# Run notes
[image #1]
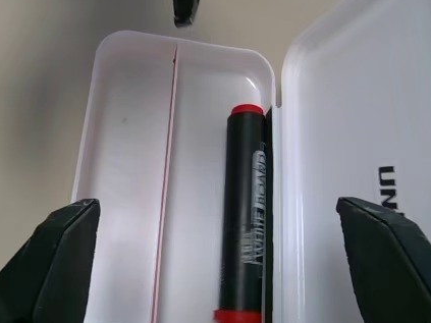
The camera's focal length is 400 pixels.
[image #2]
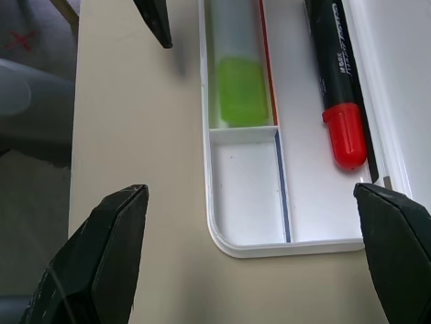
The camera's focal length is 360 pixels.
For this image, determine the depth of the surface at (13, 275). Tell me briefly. It's 34.5 inches away.
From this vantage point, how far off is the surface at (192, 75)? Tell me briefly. Close to 8.4 inches.
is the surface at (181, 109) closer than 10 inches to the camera Yes.
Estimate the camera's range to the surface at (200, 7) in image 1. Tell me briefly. Roughly 8.6 inches.
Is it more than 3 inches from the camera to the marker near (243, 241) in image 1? Yes.
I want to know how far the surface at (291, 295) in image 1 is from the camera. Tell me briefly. The surface at (291, 295) in image 1 sits about 6.2 inches away.
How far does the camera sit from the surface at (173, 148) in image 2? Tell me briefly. The surface at (173, 148) in image 2 sits about 7.7 inches away.
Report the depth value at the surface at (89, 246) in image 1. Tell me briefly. Somewhere near 4.1 inches.
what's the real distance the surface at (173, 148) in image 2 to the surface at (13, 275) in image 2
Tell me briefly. Roughly 34.4 inches.
